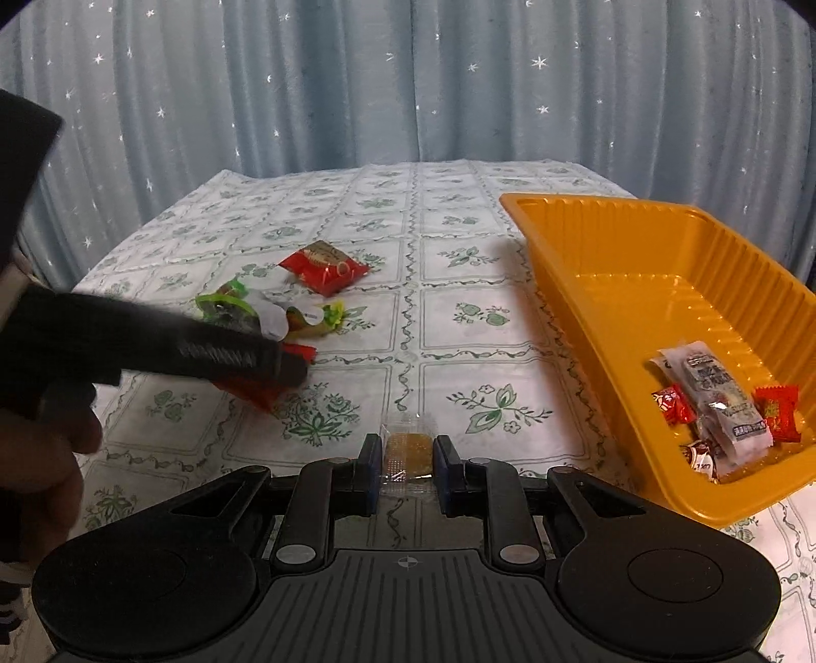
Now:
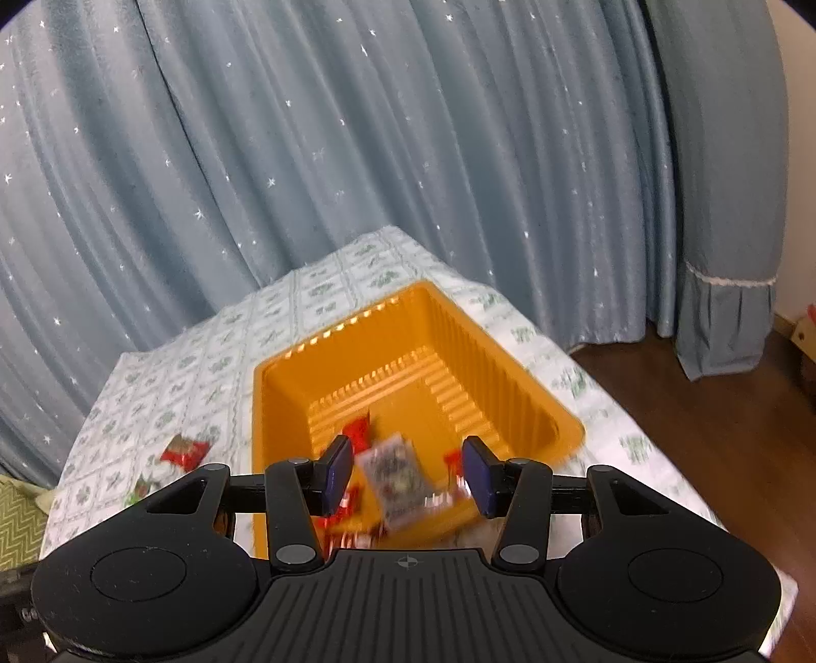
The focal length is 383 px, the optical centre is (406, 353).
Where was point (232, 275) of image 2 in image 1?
[396, 133]
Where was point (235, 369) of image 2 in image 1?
[404, 211]
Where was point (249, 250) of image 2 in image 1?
[425, 117]
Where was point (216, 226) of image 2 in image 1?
[403, 77]
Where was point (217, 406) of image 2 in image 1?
[379, 236]
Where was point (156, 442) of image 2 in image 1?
[263, 251]
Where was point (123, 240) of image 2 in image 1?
[284, 51]
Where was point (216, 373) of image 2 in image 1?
[371, 208]
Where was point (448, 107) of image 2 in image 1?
[664, 89]
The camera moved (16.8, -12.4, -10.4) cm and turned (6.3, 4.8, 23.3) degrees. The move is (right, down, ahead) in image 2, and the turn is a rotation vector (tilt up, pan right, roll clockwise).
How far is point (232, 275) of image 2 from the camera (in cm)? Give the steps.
Match in image 1: (396, 133)
Lens distortion: too large to triangulate
Depth by eye ≈ 79.0 cm
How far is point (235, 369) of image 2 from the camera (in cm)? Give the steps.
Match in image 1: (404, 211)
Lens distortion: too large to triangulate
Depth by eye ≈ 54.8 cm
